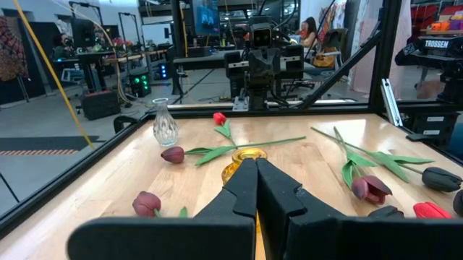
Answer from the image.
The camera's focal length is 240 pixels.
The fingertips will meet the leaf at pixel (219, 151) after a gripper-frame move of 4 cm to the left, 16 cm down and 38 cm forward.
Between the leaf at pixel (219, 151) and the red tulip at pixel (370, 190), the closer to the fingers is the red tulip.
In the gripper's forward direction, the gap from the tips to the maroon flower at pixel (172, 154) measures 34 cm.
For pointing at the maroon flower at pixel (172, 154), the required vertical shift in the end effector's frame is down.
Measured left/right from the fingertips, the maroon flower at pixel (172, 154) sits 14 cm to the left.
